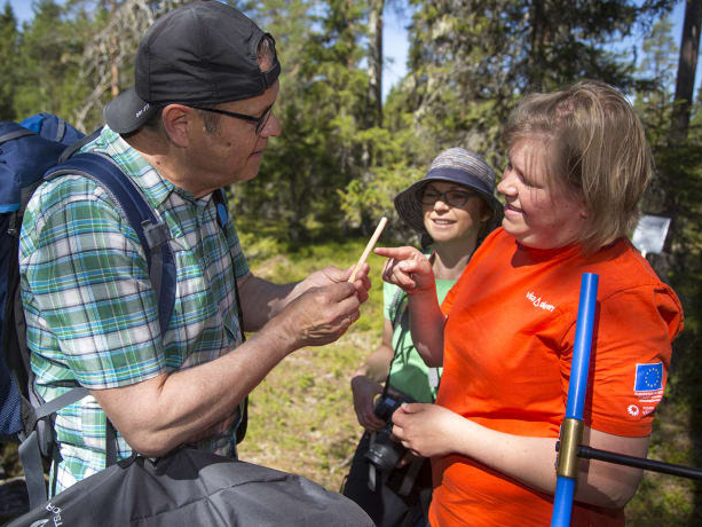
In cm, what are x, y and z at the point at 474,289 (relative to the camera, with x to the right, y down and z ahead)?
(42, 9, 174)

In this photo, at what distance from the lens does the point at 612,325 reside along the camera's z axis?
4.22ft

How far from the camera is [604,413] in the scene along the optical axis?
4.14 feet

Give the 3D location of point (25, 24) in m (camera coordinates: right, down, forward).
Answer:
(-27.56, -20.23, 42.47)

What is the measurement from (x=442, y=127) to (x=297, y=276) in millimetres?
5111

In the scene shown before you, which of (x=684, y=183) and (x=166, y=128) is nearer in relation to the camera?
(x=166, y=128)

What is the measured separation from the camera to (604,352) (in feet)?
4.21

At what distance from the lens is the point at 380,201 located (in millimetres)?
10569

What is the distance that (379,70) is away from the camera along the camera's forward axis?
1581 centimetres

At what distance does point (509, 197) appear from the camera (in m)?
1.57

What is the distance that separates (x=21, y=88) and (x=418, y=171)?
28.9m

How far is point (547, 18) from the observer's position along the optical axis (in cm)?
759

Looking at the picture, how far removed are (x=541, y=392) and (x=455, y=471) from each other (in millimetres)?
410

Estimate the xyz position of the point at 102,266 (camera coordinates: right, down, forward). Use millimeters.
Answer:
(-644, 7, 1302)

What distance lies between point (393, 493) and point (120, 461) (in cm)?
129

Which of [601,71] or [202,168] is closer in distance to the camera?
[202,168]

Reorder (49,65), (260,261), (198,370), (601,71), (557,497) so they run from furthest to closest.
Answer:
(49,65) → (260,261) → (601,71) → (198,370) → (557,497)

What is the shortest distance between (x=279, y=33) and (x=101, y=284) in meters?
15.3

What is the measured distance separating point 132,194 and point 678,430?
6.08m

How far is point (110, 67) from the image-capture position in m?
8.72

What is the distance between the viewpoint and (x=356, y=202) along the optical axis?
12.3m

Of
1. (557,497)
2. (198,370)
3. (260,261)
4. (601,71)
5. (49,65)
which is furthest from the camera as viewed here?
(49,65)

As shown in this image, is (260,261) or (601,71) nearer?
(601,71)
